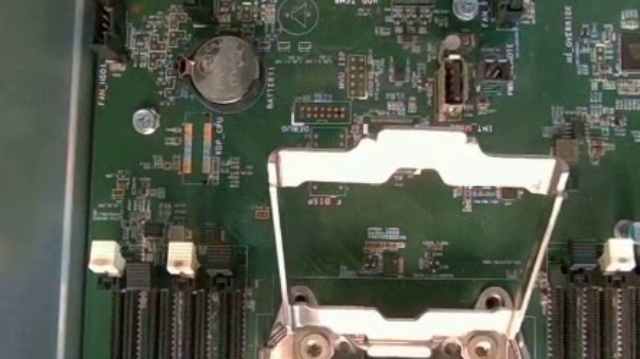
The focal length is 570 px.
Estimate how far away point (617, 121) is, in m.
0.168
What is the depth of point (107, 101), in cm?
16.9
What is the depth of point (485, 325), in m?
0.156
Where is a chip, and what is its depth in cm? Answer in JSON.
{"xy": [637, 46], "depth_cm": 16.9}
